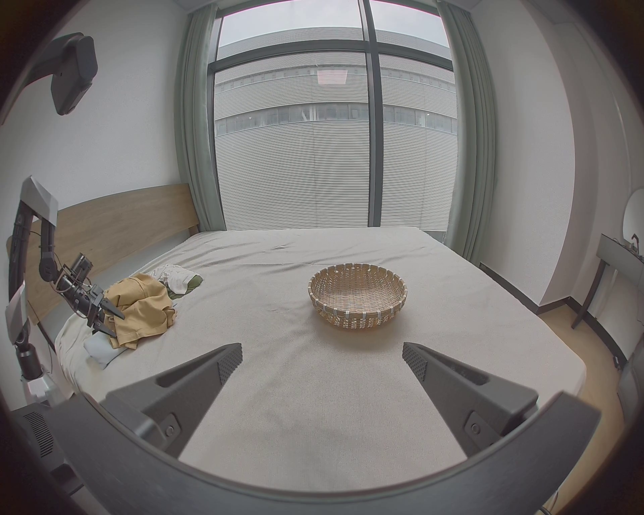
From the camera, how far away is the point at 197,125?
1.01 meters

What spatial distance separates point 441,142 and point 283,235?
1.50 meters

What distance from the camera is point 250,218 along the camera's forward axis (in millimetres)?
1504

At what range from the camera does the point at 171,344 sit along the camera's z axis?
36.0 cm

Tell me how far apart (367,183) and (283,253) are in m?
0.97

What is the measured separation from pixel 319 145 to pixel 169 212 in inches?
51.96

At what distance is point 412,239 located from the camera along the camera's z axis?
105.4 centimetres

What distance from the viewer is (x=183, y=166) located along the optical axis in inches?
46.29

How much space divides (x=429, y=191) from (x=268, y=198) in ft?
4.52

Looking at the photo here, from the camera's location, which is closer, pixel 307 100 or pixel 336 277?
pixel 336 277

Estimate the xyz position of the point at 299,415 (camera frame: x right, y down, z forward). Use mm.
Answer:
(-38, 275, 236)

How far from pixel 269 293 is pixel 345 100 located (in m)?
1.55

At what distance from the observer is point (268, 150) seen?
1.29 metres

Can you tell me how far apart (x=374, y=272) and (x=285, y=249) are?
0.55m

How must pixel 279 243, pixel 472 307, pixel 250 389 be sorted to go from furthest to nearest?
1. pixel 279 243
2. pixel 472 307
3. pixel 250 389

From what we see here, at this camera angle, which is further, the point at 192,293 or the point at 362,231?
the point at 362,231

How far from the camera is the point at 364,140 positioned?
124.9 centimetres

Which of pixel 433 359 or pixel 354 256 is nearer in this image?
pixel 433 359

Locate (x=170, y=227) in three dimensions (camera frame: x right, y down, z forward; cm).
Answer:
(-117.8, -23.3, 108.2)

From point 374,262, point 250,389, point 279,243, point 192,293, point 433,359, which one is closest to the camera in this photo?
point 433,359

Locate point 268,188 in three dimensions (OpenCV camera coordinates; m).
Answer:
(-0.463, -0.594, 1.409)

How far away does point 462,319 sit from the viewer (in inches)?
15.67

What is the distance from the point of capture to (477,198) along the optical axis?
110.6 cm
